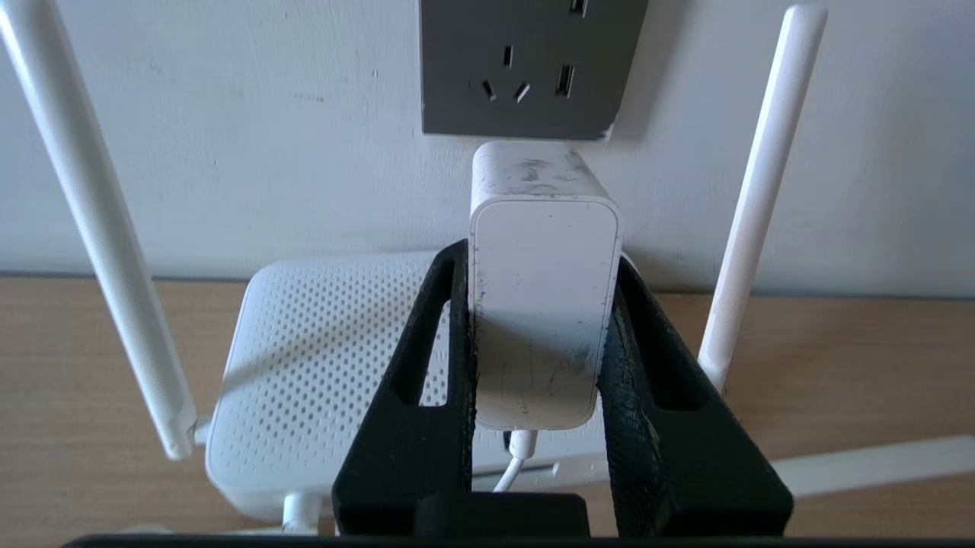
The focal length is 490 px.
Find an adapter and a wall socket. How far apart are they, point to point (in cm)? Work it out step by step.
Adapter: pixel (543, 297), depth ≈ 10.0 cm
Wall socket: pixel (525, 69), depth ≈ 20.8 cm
Difference across the image ≈ 9.4 cm
Depth difference = 20.8 − 10.0 = 10.8 cm
Straight-line distance = √(difference across the image² + depth difference²) = √(9.4² + 10.8²) = 14.3 cm
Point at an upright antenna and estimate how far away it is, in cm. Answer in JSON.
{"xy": [754, 191], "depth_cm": 18.7}
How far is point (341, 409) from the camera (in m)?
0.208
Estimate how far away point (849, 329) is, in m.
0.305
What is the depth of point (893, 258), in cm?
30.7
